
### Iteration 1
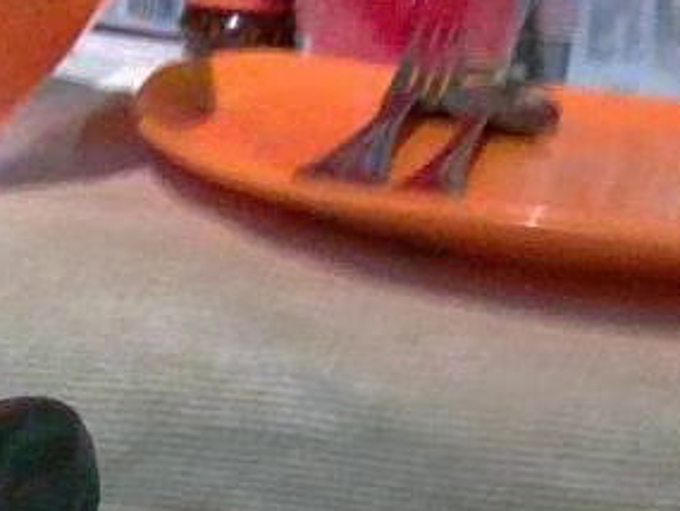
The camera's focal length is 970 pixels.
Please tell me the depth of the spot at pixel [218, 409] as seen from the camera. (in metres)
0.135
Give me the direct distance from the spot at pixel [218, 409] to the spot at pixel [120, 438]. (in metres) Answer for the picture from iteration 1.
0.015

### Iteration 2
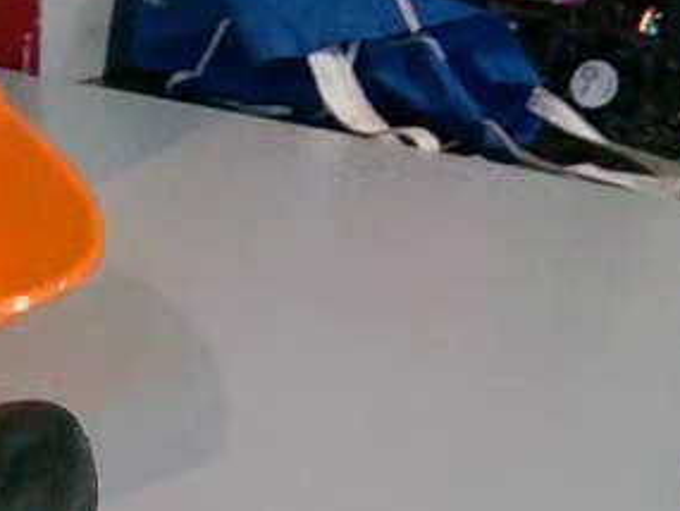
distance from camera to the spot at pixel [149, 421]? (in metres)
0.298
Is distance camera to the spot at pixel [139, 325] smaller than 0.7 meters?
Yes
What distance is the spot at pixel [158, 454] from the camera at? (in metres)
0.281
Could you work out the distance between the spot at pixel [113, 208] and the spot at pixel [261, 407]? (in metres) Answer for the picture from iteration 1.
0.084
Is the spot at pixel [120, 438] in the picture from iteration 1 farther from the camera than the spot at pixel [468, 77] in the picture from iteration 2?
No
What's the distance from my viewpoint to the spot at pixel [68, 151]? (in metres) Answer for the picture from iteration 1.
0.249
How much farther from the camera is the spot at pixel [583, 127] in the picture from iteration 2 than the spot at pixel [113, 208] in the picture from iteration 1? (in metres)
0.686
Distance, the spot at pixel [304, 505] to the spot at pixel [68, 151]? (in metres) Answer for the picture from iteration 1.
0.144
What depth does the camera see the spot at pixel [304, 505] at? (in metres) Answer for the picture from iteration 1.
0.137
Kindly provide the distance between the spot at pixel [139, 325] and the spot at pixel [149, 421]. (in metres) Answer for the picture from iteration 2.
0.073
